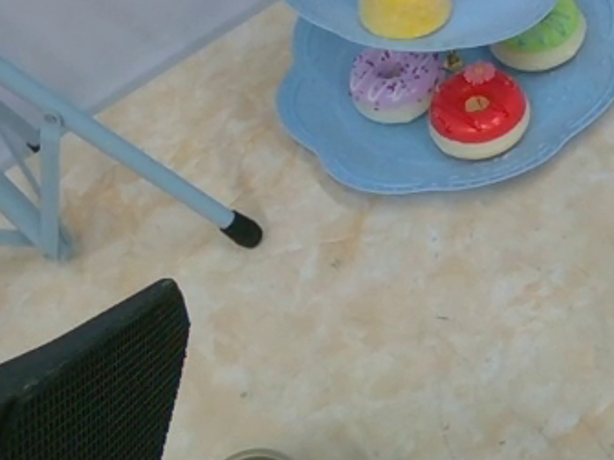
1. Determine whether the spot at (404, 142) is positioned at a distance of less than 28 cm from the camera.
No.
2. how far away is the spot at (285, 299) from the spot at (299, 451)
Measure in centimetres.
10.1
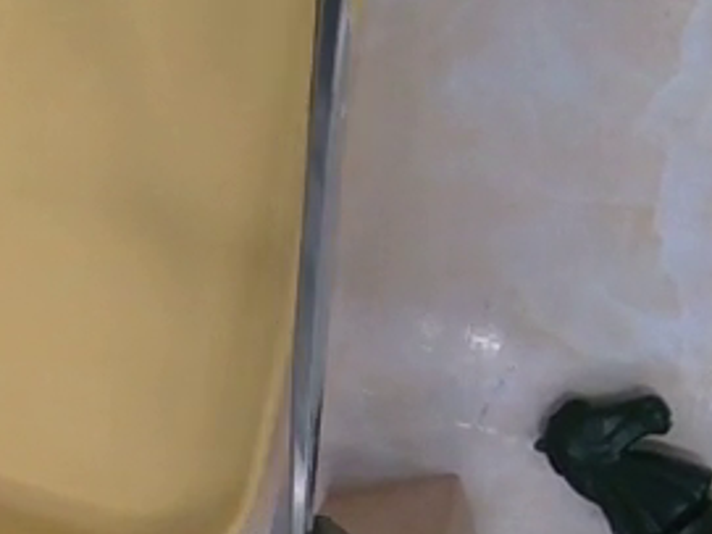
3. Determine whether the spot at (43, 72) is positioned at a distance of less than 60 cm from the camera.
Yes.
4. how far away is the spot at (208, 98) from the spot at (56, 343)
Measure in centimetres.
6.5
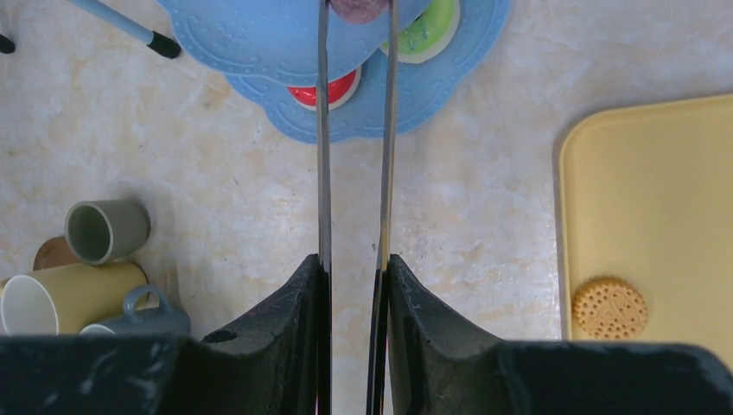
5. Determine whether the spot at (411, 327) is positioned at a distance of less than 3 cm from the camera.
No.
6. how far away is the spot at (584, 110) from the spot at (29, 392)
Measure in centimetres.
33.0
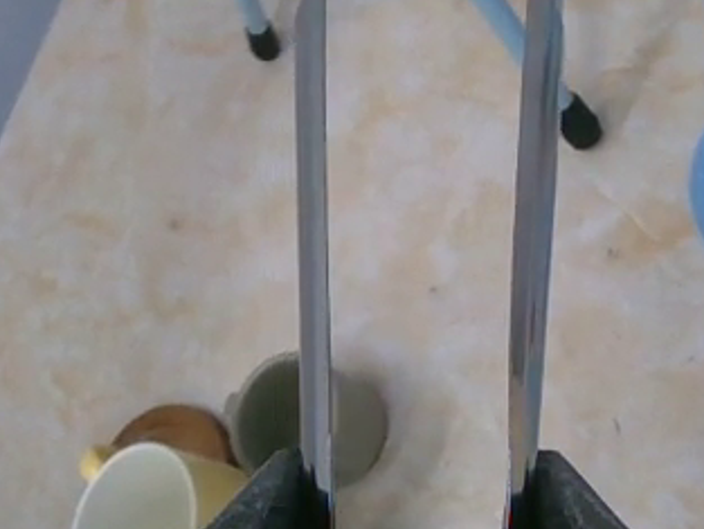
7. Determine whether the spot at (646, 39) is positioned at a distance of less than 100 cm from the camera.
Yes.
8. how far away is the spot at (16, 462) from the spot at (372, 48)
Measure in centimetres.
36.0
